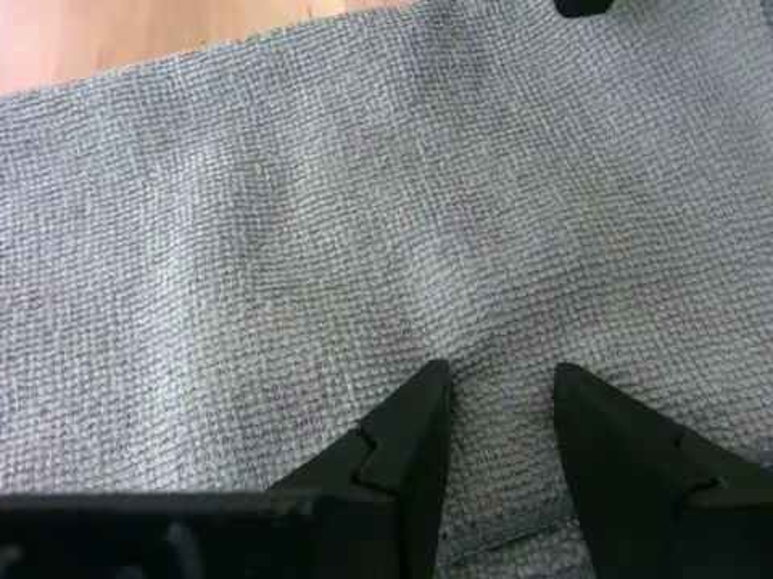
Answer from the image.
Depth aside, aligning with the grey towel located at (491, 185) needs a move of 0.2 cm left and 3.8 cm up.
